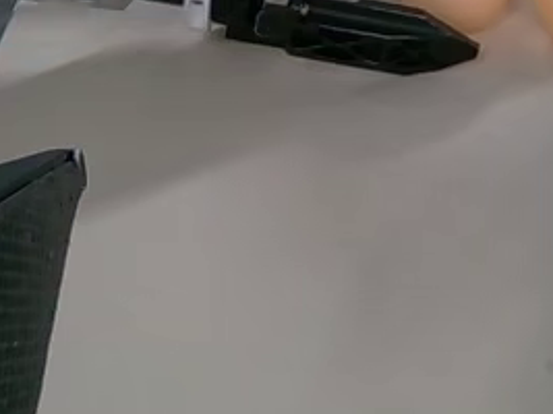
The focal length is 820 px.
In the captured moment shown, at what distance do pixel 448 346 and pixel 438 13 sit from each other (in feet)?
0.504

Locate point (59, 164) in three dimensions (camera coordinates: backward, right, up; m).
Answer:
(-0.096, -0.025, 0.005)

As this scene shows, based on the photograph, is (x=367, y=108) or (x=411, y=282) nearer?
(x=411, y=282)

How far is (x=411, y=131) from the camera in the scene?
29.5cm

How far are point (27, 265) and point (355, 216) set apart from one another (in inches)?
7.34

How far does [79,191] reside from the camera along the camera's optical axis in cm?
10.1

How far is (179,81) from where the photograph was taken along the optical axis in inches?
13.13

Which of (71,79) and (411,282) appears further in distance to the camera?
(71,79)

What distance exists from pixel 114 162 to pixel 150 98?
0.040 meters

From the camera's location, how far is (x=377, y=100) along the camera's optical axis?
12.23 inches

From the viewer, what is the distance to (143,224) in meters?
0.272

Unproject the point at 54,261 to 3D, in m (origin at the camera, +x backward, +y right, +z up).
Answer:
(-0.095, -0.025, -0.006)

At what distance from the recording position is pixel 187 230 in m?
0.268

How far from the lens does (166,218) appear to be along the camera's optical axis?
27.3 cm

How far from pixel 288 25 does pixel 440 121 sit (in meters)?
0.067

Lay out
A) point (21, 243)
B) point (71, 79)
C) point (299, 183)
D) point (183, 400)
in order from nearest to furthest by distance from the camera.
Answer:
point (21, 243) < point (183, 400) < point (299, 183) < point (71, 79)

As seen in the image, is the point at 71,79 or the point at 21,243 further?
the point at 71,79

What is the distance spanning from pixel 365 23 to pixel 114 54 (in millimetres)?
113

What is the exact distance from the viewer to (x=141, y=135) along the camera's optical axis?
309mm

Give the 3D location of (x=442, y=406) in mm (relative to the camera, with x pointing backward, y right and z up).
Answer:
(-212, 42, -50)

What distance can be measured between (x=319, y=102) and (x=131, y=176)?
77 millimetres

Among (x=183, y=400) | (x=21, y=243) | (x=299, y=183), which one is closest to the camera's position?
(x=21, y=243)

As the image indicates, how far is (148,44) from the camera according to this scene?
1.170ft
